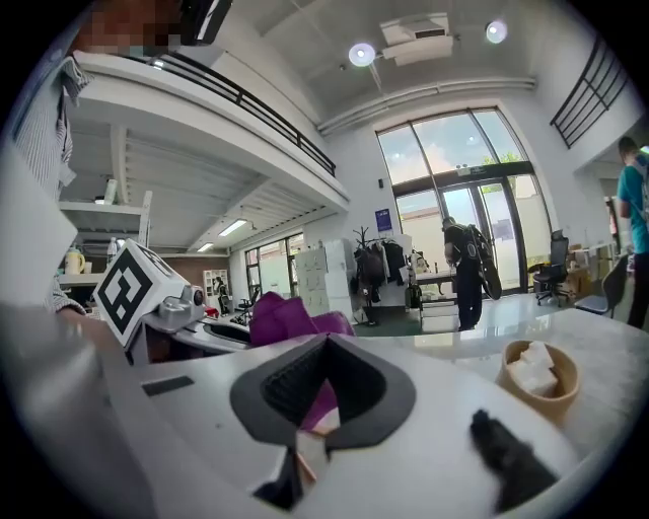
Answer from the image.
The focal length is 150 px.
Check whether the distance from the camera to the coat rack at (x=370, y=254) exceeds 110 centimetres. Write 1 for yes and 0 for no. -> 1
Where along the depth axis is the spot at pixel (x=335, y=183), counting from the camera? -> 292 centimetres
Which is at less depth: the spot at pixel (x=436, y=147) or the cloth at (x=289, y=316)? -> the cloth at (x=289, y=316)
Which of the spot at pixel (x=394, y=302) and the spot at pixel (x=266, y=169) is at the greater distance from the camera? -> the spot at pixel (x=394, y=302)
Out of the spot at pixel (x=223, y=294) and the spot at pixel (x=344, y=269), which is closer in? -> the spot at pixel (x=344, y=269)
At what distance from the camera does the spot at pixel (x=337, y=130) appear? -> 345 centimetres
